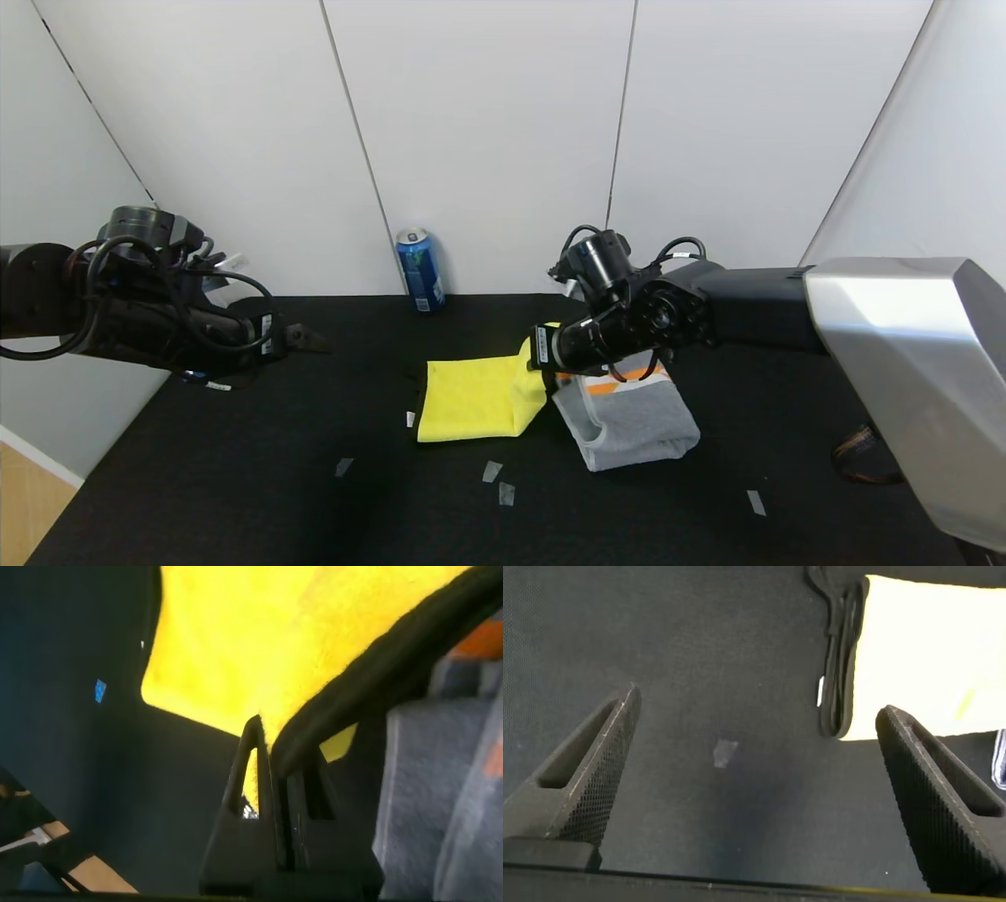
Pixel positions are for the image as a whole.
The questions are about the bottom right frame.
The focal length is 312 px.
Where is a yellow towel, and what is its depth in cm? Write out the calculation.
Position in the image: (941, 652)
Edge pixels: (939, 585), (939, 735)
Span in pixels = 735 - 585 = 150 px
Physical span: about 14.7 cm
Depth = focal length * physical span / span in pixels = 312 * 14.7 / 150 = 30.6 cm
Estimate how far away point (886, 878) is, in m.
0.367
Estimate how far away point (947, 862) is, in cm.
8.4
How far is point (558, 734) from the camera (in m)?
0.241
